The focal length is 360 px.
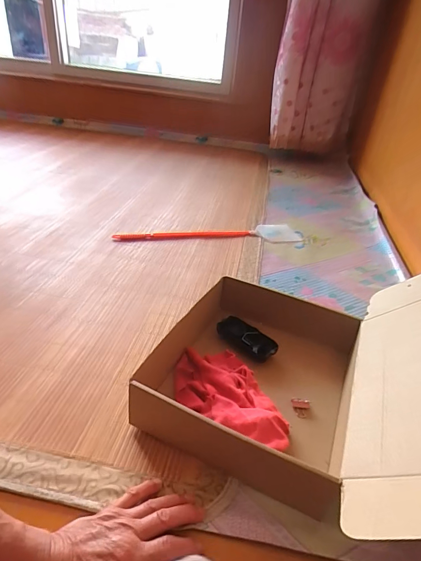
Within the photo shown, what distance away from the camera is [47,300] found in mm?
696

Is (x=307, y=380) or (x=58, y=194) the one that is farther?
(x=58, y=194)

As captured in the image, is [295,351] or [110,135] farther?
[110,135]

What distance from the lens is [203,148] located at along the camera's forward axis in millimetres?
1715

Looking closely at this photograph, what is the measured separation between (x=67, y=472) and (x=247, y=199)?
36.09 inches

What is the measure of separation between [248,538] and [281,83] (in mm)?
1356

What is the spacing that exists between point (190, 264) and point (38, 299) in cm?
33.1

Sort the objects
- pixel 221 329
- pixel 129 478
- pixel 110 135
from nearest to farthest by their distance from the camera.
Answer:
pixel 129 478
pixel 221 329
pixel 110 135

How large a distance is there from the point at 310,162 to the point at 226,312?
1059 mm

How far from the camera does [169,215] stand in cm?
102.7

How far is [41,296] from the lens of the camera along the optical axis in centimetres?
70.8

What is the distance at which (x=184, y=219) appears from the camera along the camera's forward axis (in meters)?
1.02

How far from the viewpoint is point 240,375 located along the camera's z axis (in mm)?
550

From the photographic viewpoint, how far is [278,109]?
137.5 centimetres

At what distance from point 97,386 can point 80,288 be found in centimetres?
26.6

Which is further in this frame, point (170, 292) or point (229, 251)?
point (229, 251)

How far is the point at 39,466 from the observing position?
415 millimetres

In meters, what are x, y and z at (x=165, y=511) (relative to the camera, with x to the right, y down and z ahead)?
(-0.045, 0.234, 0.362)

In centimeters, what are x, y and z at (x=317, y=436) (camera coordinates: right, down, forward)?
(14.9, 21.7, 49.9)

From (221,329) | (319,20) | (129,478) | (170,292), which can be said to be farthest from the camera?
(319,20)

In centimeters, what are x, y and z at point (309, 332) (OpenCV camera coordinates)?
(17.9, 9.4, 64.5)

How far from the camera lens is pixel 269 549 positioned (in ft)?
1.20

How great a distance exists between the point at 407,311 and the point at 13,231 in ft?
2.93
